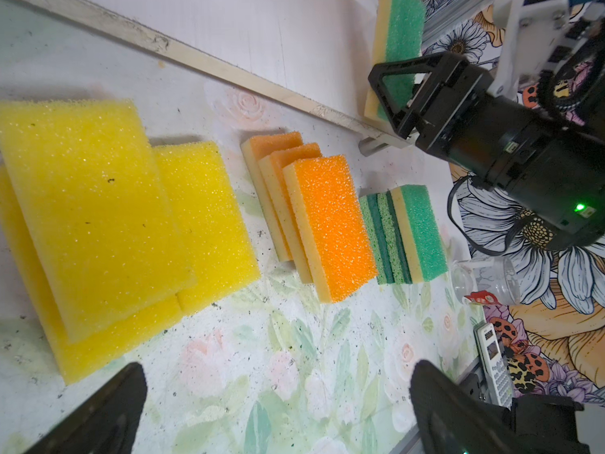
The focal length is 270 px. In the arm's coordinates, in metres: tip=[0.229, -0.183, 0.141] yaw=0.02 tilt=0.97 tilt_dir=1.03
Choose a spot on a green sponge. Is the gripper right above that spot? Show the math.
Green sponge: pixel (426, 258)
Going straight down, the gripper lands at: (162, 349)
Offset right in the image ≈ 0.287 m
Offset up in the image ≈ 0.083 m
Image right, in the arm's axes = (cos(yaw), sin(yaw)) = (cos(0.02), sin(0.02)) = (1.000, 0.020)
Image up, in the arm's axes = (-sin(yaw), cos(yaw)) = (-0.020, 1.000)
Move = offset right × image right + offset up × image up = 0.287 × (1.000, 0.020) + 0.083 × (-0.020, 1.000) = (0.285, 0.089) m
New position = tip + move = (0.229, -0.183) + (0.285, 0.089) = (0.514, -0.094) m
Distance to move = √(0.285² + 0.089²) = 0.299 m
Lined up (within 0.02 m)? 0.299 ≥ 0.02, so no
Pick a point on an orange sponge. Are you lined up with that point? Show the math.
Orange sponge: pixel (318, 178)
Going straight down, the gripper lands at: (162, 349)
Offset right in the image ≈ 0.095 m
Offset up in the image ≈ 0.126 m
Image right, in the arm's axes = (cos(yaw), sin(yaw)) = (cos(0.02), sin(0.02)) = (1.000, 0.020)
Image up, in the arm's axes = (-sin(yaw), cos(yaw)) = (-0.020, 1.000)
Move = offset right × image right + offset up × image up = 0.095 × (1.000, 0.020) + 0.126 × (-0.020, 1.000) = (0.092, 0.128) m
New position = tip + move = (0.229, -0.183) + (0.092, 0.128) = (0.321, -0.055) m
Distance to move = √(0.092² + 0.128²) = 0.158 m
Lined up (within 0.02 m)? 0.158 ≥ 0.02, so no
